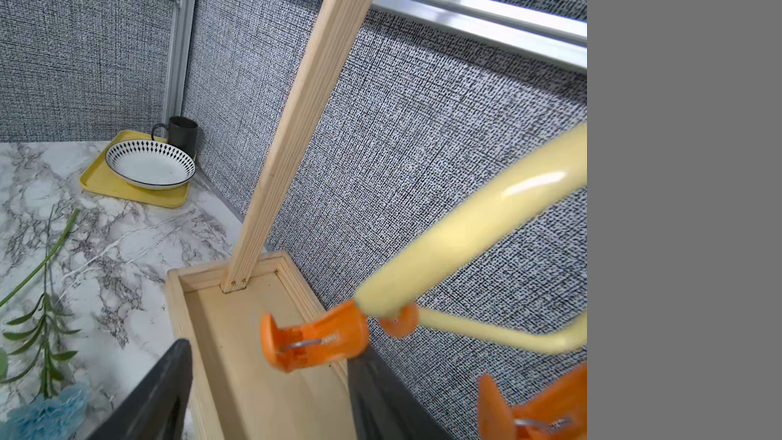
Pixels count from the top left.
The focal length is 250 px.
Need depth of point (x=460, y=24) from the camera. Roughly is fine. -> 30 centimeters
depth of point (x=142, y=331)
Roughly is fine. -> 34 centimeters
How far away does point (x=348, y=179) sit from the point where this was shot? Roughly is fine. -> 47 centimeters
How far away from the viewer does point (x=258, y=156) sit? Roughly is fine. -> 59 centimeters
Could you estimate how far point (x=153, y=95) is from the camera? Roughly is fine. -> 69 centimeters
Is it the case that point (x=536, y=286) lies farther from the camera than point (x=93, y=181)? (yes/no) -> no
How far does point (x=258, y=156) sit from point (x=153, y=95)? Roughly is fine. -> 40 centimeters
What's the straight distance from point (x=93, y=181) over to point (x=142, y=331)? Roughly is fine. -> 36 centimeters
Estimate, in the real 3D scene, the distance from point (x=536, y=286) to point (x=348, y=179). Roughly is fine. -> 28 centimeters
